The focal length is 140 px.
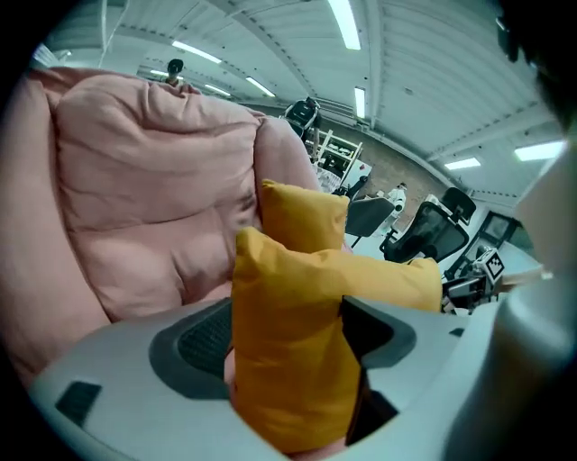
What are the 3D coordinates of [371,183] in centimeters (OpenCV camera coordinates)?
(265.5, -156.4, 382.5)

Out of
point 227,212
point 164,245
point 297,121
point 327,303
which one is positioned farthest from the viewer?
point 297,121

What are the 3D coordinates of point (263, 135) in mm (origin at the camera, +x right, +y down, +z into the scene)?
(-64, -244, 298)

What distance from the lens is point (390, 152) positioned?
330.2 cm

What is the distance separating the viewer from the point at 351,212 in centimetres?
101.4

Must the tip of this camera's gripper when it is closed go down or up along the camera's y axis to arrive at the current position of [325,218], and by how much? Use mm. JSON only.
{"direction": "up", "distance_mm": 78}

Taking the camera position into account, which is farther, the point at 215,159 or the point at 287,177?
the point at 287,177

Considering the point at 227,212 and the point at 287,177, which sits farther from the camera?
the point at 287,177

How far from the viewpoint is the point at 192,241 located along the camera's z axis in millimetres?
206

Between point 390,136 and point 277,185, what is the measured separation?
198.60 inches

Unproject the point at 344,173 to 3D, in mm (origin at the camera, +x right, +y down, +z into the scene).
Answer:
(1648, -1736, 3666)

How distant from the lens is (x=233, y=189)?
25.6 cm

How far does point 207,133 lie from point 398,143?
514.6cm

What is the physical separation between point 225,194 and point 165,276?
0.585 ft

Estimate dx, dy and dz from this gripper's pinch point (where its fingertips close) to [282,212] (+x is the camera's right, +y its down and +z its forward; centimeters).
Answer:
(-2.0, -9.1, 14.3)

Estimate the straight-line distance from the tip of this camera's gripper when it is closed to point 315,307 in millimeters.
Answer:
26

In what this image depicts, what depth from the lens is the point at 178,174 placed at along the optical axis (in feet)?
0.500

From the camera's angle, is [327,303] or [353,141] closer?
[327,303]

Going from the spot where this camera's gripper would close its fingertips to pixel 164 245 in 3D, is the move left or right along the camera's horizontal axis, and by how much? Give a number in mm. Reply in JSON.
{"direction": "left", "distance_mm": 195}

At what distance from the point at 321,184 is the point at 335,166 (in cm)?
261.7

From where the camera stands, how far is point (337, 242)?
258mm

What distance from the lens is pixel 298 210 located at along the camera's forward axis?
0.815 feet

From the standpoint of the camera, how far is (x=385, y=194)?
3677 millimetres

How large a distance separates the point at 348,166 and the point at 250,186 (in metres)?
4.168

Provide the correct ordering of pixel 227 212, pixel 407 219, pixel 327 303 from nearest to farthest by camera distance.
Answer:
pixel 327 303 → pixel 227 212 → pixel 407 219

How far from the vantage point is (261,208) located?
32.3 cm

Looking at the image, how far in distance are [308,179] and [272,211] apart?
6.24 inches
